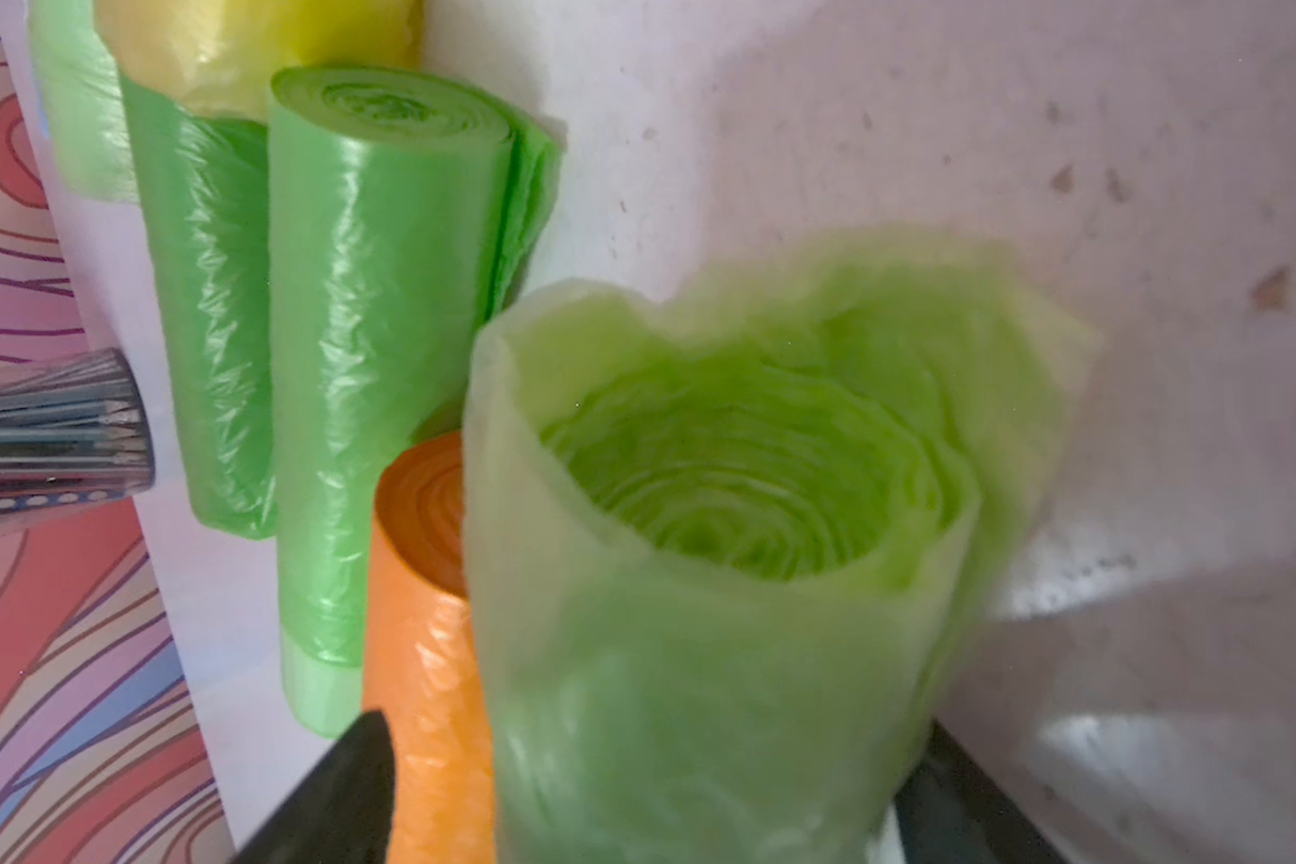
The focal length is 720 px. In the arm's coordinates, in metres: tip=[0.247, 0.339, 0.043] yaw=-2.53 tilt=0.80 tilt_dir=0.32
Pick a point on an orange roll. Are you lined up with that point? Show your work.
Orange roll: pixel (428, 643)
Where the gripper would land, going straight down: (646, 749)
Offset right in the picture ≈ -0.040 m
Offset up in the picture ≈ -0.001 m
Picture right, in the arm's axes = (cos(yaw), sin(yaw)) = (cos(-2.53), sin(-2.53)) = (-0.819, -0.574)
Picture up, in the arm's axes = (-sin(yaw), cos(yaw)) = (0.574, -0.819)
Move = offset right × picture right + offset up × picture up = -0.040 × (-0.819, -0.574) + (-0.001) × (0.574, -0.819) = (0.032, 0.024) m
Target = tip + move = (0.247, 0.339) + (0.032, 0.024) = (0.279, 0.363) m
Distance to move = √(0.032² + 0.024²) = 0.040 m
Lined up (within 0.02 m)? 0.040 ≥ 0.02, so no
